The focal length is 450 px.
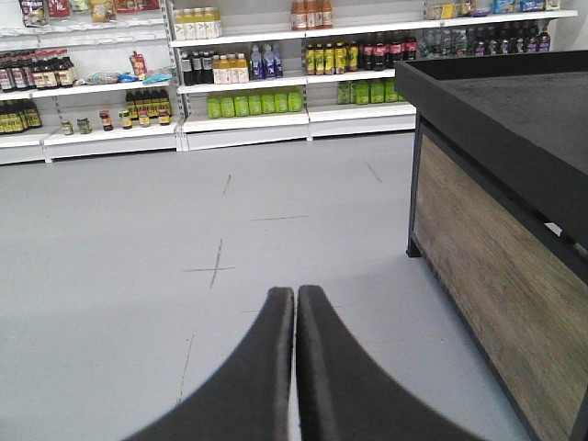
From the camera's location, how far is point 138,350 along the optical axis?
1451mm

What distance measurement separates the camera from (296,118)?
325.1cm

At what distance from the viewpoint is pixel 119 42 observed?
330.2cm

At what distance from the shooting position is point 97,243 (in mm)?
2094

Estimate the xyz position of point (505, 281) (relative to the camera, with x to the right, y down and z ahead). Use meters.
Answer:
(0.496, 0.170, 1.056)

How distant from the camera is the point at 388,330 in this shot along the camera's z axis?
4.772 feet

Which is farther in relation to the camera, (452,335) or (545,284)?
(452,335)

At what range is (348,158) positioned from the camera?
2.88m

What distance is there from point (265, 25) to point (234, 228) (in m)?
1.84

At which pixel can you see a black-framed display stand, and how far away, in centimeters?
(497,239), 107.8 centimeters

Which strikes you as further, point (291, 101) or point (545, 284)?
point (291, 101)

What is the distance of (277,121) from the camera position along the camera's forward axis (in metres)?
3.23

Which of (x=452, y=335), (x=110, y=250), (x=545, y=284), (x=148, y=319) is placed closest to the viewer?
(x=545, y=284)

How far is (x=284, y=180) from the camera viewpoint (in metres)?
2.63

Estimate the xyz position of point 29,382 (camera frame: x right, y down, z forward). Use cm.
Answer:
(-77.1, 51.6, 135.7)

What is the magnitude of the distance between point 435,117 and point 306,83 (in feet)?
6.70

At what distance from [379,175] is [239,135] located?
44.23 inches
